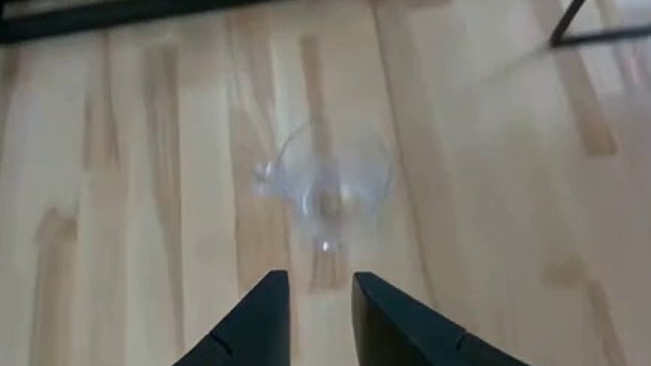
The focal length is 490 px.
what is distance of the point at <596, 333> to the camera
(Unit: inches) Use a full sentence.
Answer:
Measured from the camera, the point at <596, 333> is 13.6 inches away.
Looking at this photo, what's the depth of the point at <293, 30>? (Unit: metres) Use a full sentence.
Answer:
In this image, the depth of the point at <293, 30> is roughly 0.457 metres.
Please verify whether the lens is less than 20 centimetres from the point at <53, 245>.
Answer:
No
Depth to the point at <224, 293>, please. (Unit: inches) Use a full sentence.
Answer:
The distance from the camera to the point at <224, 293> is 14.3 inches.
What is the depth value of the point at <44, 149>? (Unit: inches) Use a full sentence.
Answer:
In camera coordinates, the point at <44, 149> has a depth of 16.4 inches.
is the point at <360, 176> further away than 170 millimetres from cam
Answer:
Yes
